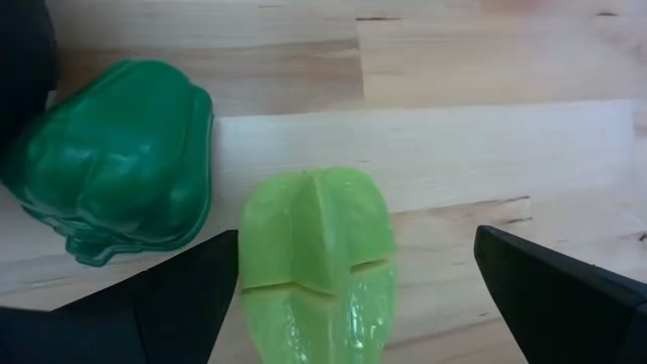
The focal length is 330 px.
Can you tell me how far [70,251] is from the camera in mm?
82

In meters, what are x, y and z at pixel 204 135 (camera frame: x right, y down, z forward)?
(-0.037, -0.015, 0.098)

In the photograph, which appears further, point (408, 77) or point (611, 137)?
point (611, 137)

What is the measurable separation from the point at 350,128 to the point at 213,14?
0.224 feet

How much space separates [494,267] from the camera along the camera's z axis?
9.4 cm

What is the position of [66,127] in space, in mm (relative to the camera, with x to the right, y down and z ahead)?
(-60, -13, 75)

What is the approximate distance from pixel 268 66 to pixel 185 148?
0.05 m

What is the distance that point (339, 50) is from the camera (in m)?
0.13

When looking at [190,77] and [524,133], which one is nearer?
[190,77]

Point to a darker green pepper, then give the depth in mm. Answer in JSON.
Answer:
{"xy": [115, 157], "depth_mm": 77}

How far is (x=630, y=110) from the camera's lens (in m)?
0.17

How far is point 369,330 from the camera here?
10.0 cm

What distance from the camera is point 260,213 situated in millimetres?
94

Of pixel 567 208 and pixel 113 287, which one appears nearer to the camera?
pixel 113 287

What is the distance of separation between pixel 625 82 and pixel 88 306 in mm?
242

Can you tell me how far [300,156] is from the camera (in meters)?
0.13

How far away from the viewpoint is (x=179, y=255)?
0.09m

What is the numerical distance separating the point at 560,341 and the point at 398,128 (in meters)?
0.09
